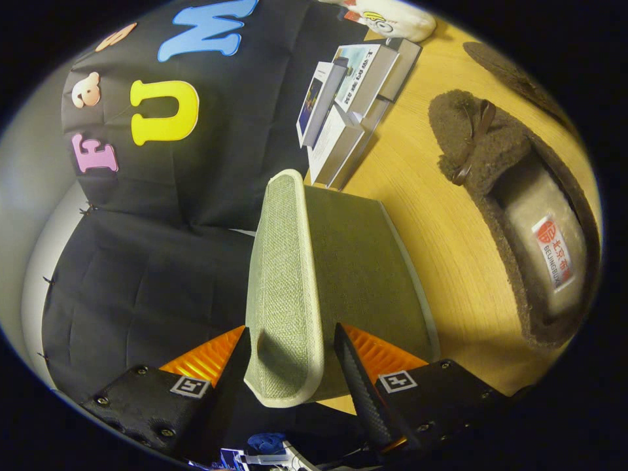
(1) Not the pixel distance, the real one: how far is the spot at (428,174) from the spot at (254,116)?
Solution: around 0.649 metres
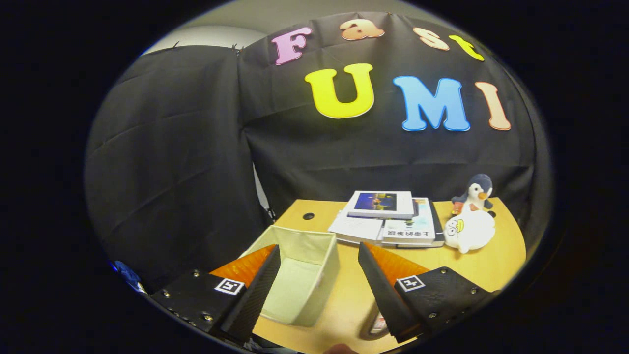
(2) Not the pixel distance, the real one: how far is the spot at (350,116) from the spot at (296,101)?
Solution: around 0.308 metres
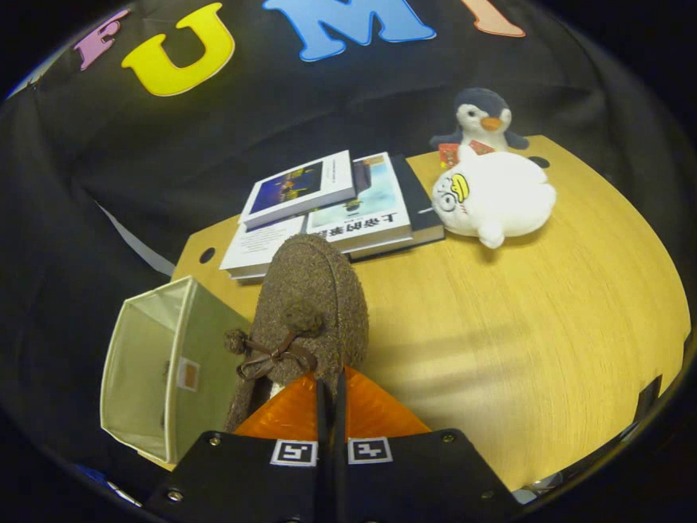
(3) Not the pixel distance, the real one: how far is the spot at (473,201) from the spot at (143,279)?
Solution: around 1.120 metres
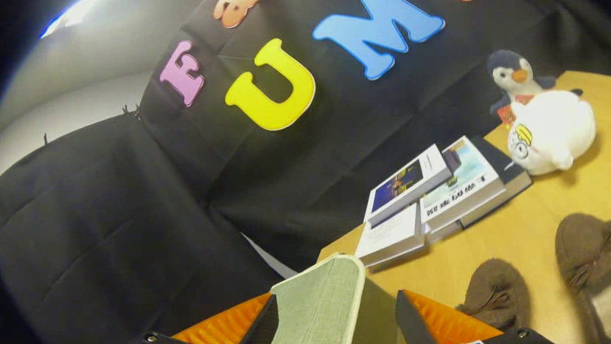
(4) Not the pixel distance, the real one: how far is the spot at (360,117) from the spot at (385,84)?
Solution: around 0.151 metres
